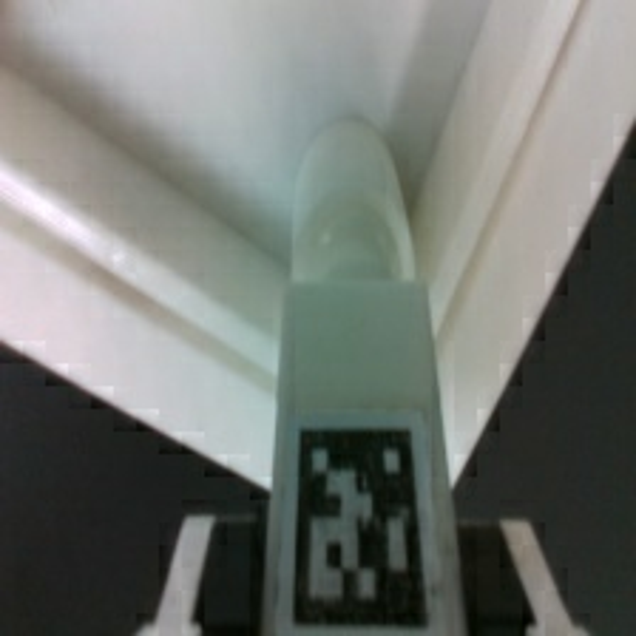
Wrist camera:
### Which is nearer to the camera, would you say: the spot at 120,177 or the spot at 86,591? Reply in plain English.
Checking the spot at 120,177 against the spot at 86,591, the one with less depth is the spot at 120,177.

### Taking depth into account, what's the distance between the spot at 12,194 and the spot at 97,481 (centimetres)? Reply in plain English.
Going straight from the spot at 12,194 to the spot at 97,481 covers 8.4 centimeters.

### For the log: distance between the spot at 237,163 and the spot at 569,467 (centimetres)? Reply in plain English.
Going straight from the spot at 237,163 to the spot at 569,467 covers 14.6 centimeters.

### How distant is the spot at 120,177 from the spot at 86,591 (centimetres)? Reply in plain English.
The 3D distance between the spot at 86,591 and the spot at 120,177 comes to 12.3 centimeters.

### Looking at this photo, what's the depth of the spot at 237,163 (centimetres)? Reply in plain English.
As far as I can tell, the spot at 237,163 is 13.4 centimeters from the camera.

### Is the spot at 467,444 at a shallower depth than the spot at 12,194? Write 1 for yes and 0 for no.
0

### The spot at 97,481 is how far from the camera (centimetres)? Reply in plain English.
Relative to the camera, the spot at 97,481 sits at a depth of 17.7 centimeters.

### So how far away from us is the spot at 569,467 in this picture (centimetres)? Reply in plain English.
As far as I can tell, the spot at 569,467 is 18.0 centimeters from the camera.

